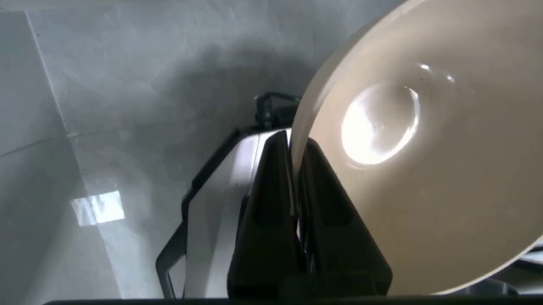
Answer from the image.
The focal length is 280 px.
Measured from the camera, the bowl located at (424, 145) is 6.8 in away.
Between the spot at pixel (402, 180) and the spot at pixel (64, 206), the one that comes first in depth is the spot at pixel (402, 180).
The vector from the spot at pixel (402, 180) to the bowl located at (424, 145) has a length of 1.0 in.
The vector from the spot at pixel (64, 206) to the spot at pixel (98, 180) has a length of 3.7 in.
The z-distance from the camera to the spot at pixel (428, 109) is 6.5 in.
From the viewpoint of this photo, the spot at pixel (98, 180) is 24.7 in away.
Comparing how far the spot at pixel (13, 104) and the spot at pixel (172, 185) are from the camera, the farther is the spot at pixel (172, 185).
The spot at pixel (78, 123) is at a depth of 23.0 in.
